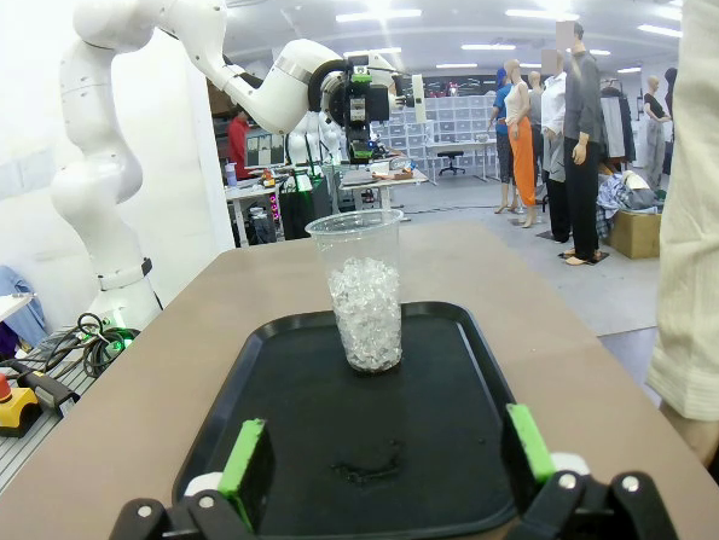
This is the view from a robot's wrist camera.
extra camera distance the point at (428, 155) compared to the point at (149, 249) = 3.62 metres
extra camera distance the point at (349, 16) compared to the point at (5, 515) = 4.10 metres
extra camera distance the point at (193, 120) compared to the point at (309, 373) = 1.30 metres
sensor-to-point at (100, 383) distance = 0.45 metres
